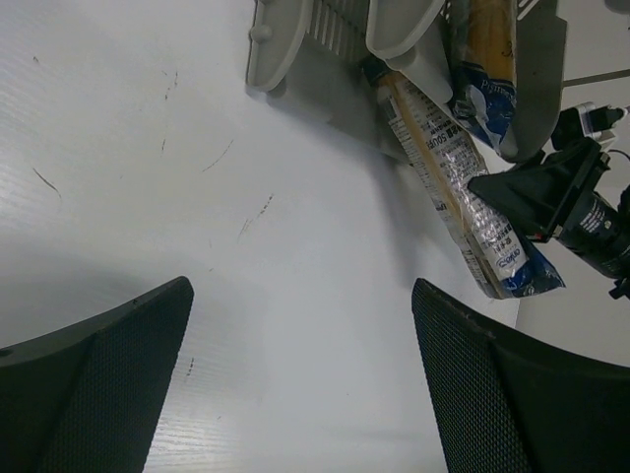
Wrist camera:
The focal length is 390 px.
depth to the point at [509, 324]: 33.0 in.
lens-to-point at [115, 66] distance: 8.4 in.
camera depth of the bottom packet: 13.5 in.
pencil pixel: Can't see any pencil.
